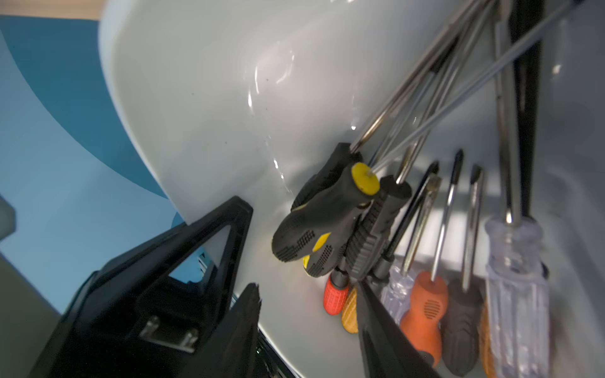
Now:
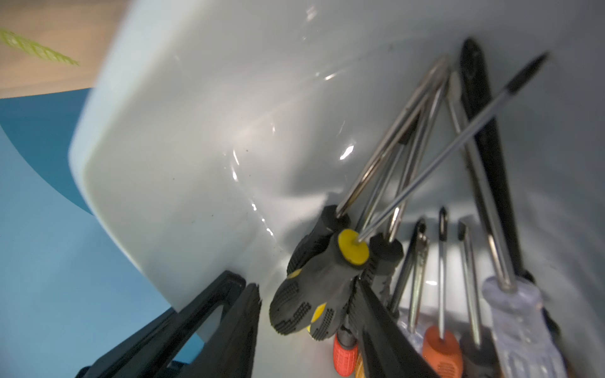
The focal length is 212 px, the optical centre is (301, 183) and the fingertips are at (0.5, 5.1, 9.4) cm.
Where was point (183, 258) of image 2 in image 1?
[199, 175]
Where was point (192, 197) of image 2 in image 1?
[212, 119]
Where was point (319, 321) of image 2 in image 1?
[318, 254]
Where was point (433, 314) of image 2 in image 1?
[427, 261]
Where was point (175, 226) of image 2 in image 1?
[196, 143]
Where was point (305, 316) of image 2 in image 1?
[308, 243]
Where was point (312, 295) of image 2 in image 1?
[317, 223]
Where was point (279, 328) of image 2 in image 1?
[281, 254]
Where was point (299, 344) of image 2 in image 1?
[297, 276]
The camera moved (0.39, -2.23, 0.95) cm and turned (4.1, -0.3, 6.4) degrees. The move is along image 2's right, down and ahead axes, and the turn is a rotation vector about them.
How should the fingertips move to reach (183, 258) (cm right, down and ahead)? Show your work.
Match in image 1: (199, 175)
Lens distortion: small, but non-square pixels can throw off triangulation
Depth ≈ 9.7 cm
Right of the camera ≈ -5.4 cm
Down from the camera ≈ 3.2 cm
Offset = (right, down, depth) − fingertips = (-5.4, 3.2, 9.7) − (0.5, 5.1, 9.4) = (-5.9, -1.9, 0.3) cm
Would the fingertips close on that exact spot? no
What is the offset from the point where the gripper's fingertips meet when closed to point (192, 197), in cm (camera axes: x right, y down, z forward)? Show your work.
Match in image 1: (212, 119)
Lens distortion: small, but non-square pixels can throw off triangulation
Depth ≈ 9.4 cm
Right of the camera = (x − centre x) × depth / focal length = (192 − 301) × 9.4 / 212 = -4.8 cm
Down from the camera = (y − centre y) × depth / focal length = (197 − 183) × 9.4 / 212 = 0.6 cm
Offset = (right, down, depth) − fingertips = (-4.8, 0.6, 9.4) − (0.5, 5.1, 9.4) = (-5.3, -4.5, 0.0) cm
Would the fingertips close on that exact spot? no
